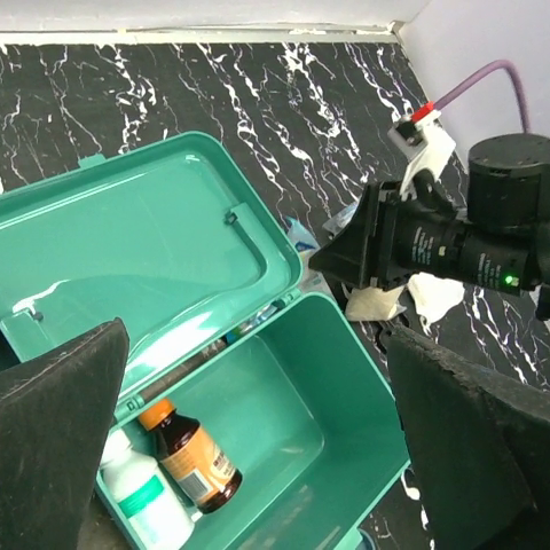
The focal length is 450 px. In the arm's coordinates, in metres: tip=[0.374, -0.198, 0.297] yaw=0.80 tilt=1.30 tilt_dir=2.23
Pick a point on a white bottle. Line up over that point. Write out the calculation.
White bottle: at (136, 484)
Where the gripper would land: (141, 394)
Offset right in the image ≈ 0.022 m
Offset up in the image ≈ -0.053 m
Image right, in the arm's axes = (cos(yaw), sin(yaw)) = (cos(0.80), sin(0.80)) = (0.697, 0.717)
Image up, in the arm's axes = (-sin(yaw), cos(yaw)) = (-0.717, 0.697)
Move = offset right × image right + offset up × image up = 0.022 × (0.697, 0.717) + (-0.053) × (-0.717, 0.697) = (0.053, -0.021) m
Target = tip + move = (0.374, -0.198) + (0.053, -0.021) = (0.427, -0.219) m
Distance to move = √(0.053² + (-0.021)²) = 0.057 m
Lined up to begin with (within 0.02 m)? 0.057 ≥ 0.02, so no
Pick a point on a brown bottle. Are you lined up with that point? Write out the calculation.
Brown bottle: at (205, 474)
Where the gripper would land: (141, 394)
Offset right in the image ≈ 0.075 m
Offset up in the image ≈ -0.047 m
Image right, in the arm's axes = (cos(yaw), sin(yaw)) = (cos(0.80), sin(0.80)) = (0.697, 0.717)
Image up, in the arm's axes = (-sin(yaw), cos(yaw)) = (-0.717, 0.697)
Move = offset right × image right + offset up × image up = 0.075 × (0.697, 0.717) + (-0.047) × (-0.717, 0.697) = (0.086, 0.021) m
Target = tip + move = (0.374, -0.198) + (0.086, 0.021) = (0.460, -0.177) m
Distance to move = √(0.086² + 0.021²) = 0.089 m
Lined up (within 0.02 m)? 0.089 ≥ 0.02, so no
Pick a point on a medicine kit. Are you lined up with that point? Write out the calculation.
Medicine kit: at (157, 237)
Where the gripper would land: (141, 394)
Offset right in the image ≈ 0.007 m
Offset up in the image ≈ 0.125 m
Image right, in the arm's axes = (cos(yaw), sin(yaw)) = (cos(0.80), sin(0.80)) = (0.697, 0.717)
Image up, in the arm's axes = (-sin(yaw), cos(yaw)) = (-0.717, 0.697)
Move = offset right × image right + offset up × image up = 0.007 × (0.697, 0.717) + 0.125 × (-0.717, 0.697) = (-0.085, 0.092) m
Target = tip + move = (0.374, -0.198) + (-0.085, 0.092) = (0.289, -0.106) m
Distance to move = √((-0.085)² + 0.092²) = 0.125 m
Lined up (within 0.02 m)? 0.125 ≥ 0.02, so no
